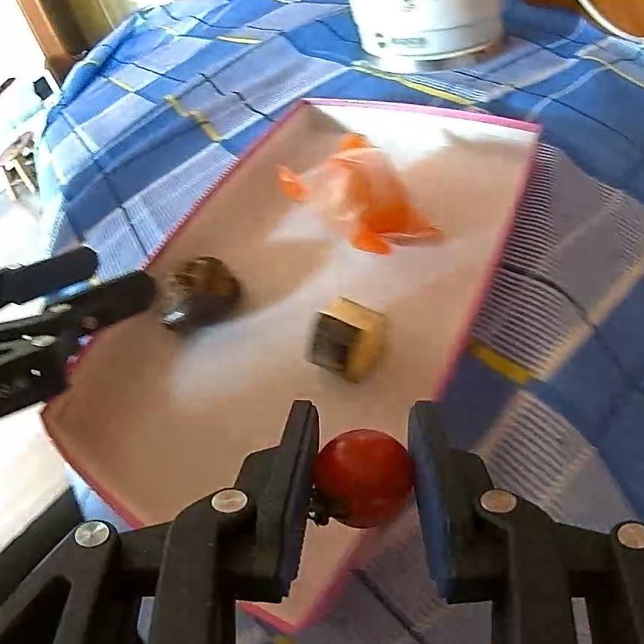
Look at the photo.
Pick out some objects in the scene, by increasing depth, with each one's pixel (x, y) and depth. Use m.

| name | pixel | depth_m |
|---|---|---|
| beige and black block | [348, 337] | 0.190 |
| white tray | [157, 420] | 0.220 |
| orange plastic wrapper | [359, 187] | 0.225 |
| dark brown mushroom | [203, 291] | 0.236 |

